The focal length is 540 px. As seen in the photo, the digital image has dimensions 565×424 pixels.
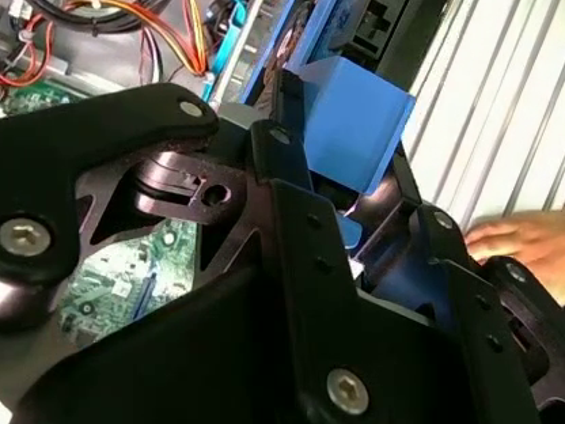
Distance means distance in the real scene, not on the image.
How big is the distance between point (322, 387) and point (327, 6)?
0.437 ft

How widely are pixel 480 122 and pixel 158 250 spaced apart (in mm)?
323

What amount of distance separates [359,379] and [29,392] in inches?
1.52

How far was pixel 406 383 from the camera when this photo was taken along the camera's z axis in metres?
0.081

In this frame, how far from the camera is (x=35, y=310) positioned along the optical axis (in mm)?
68

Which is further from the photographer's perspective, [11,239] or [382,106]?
[382,106]

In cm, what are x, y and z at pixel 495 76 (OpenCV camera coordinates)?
(20.7, -13.1, 50.7)

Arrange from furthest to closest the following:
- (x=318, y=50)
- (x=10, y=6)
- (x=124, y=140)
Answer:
(x=10, y=6) > (x=318, y=50) > (x=124, y=140)

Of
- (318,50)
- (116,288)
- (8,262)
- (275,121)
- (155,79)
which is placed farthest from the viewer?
(116,288)

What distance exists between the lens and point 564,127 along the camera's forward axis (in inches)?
20.75

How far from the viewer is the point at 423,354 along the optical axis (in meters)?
0.088

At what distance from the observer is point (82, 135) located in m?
0.088

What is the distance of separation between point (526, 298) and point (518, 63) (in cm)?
46.3

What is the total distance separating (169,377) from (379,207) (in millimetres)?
84

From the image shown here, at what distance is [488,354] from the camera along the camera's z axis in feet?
0.283

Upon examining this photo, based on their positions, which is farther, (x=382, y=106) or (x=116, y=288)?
(x=116, y=288)

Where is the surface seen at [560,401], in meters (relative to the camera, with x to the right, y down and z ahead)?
(0.054, 0.037, 0.105)

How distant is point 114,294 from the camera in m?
0.447

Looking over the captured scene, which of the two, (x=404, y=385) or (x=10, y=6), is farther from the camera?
(x=10, y=6)

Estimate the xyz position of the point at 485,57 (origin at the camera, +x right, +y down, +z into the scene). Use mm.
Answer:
(197, -149, 502)

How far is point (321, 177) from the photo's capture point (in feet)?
0.457

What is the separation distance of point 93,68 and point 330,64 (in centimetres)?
34.1

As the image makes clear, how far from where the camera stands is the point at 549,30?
51.0 centimetres
